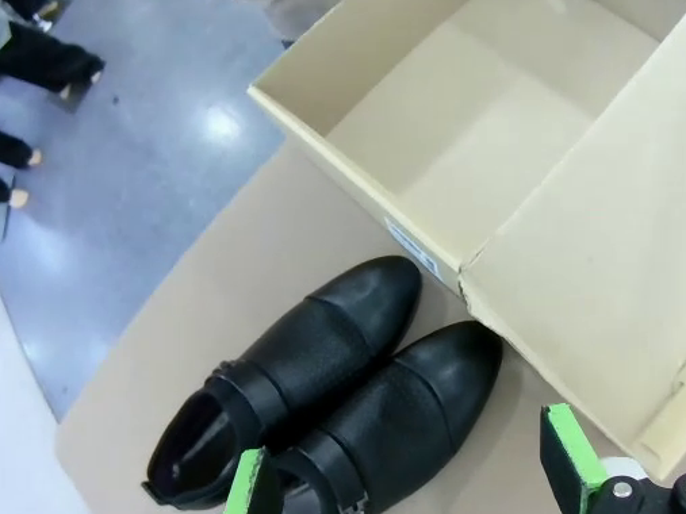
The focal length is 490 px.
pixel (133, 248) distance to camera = 160.1cm
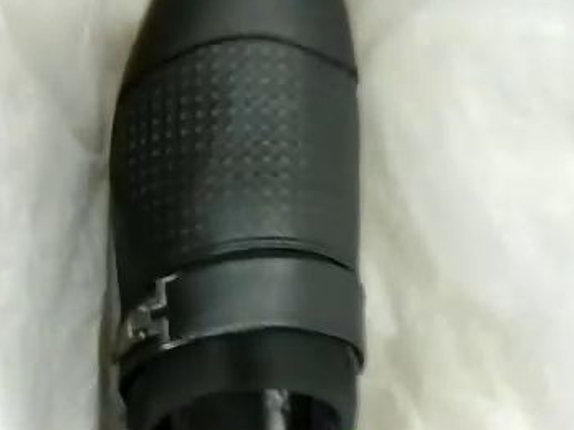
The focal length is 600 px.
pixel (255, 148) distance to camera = 15.2cm
